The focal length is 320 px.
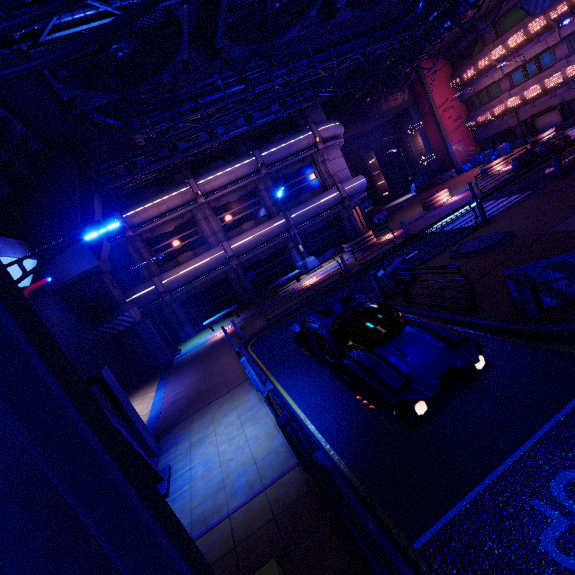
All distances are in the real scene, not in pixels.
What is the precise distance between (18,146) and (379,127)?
37.3 metres

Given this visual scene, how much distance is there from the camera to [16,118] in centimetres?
1296

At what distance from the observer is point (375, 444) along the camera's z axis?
5.64 metres

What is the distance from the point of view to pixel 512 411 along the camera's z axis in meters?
4.94

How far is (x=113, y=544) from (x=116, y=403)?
8136 mm

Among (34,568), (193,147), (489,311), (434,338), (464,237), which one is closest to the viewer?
(34,568)

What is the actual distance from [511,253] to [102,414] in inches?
457

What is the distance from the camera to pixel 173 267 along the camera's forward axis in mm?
21992

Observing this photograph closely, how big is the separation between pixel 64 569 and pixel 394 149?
145 feet

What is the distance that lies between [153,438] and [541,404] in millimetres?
8960

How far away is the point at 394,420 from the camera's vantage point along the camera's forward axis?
5.96 metres

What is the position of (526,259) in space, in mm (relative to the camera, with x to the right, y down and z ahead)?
(6738, -783, 9006)

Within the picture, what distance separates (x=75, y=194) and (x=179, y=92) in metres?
7.44

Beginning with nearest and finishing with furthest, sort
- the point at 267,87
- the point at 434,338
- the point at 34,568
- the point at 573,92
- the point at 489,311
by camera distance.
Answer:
the point at 34,568
the point at 434,338
the point at 489,311
the point at 267,87
the point at 573,92

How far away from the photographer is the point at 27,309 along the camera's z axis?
118cm

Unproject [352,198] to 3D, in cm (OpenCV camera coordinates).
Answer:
(513, -699, 2523)

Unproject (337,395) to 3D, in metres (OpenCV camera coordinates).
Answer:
(1.19, 2.58, 7.61)

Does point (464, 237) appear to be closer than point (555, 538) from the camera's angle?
No

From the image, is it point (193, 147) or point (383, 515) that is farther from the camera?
point (193, 147)

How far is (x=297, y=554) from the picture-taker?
425 centimetres

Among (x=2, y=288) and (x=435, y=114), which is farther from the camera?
(x=435, y=114)

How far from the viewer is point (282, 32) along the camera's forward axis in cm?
1466

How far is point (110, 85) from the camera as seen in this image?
1278 cm
